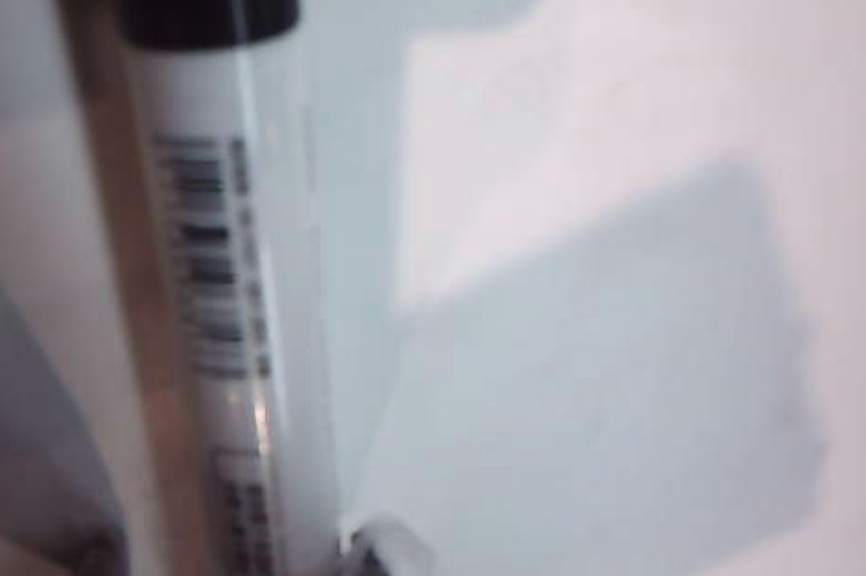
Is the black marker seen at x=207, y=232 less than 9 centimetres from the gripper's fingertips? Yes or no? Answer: yes
